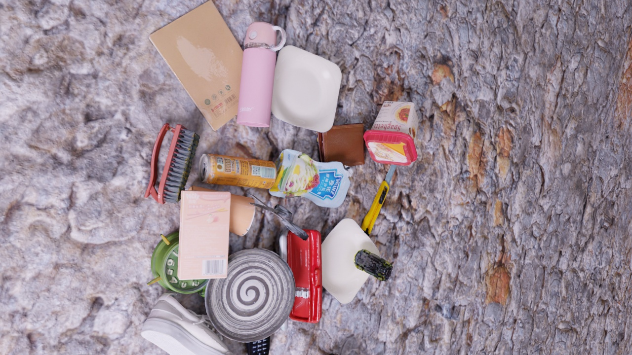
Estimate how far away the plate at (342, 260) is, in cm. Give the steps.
Edge pixels: (365, 233), (324, 288)
Physical size ~ 16.0 cm
Apparent size = sqrt((365 - 324)**2 + (288 - 233)**2) = 69 px
Focal length ~ 450 px
Depth = focal length * physical size / apparent size = 450 * 16.0 / 69 = 104.3 cm
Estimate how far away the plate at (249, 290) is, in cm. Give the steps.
Edge pixels: (249, 249), (249, 342)
Physical size ~ 17.9 cm
Apparent size = 342 - 249 = 93 px
Depth = focal length * physical size / apparent size = 450 * 17.9 / 93 = 86.6 cm
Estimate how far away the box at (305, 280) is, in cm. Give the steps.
Edge pixels: (302, 229), (304, 321)
Physical size ~ 19.4 cm
Apparent size = sqrt((304 - 302)**2 + (321 - 229)**2) = 92 px
Depth = focal length * physical size / apparent size = 450 * 19.4 / 92 = 94.9 cm
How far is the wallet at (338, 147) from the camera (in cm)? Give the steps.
Edge pixels: (318, 144), (364, 144)
Physical size ~ 10.5 cm
Apparent size = 364 - 318 = 46 px
Depth = focal length * physical size / apparent size = 450 * 10.5 / 46 = 102.7 cm
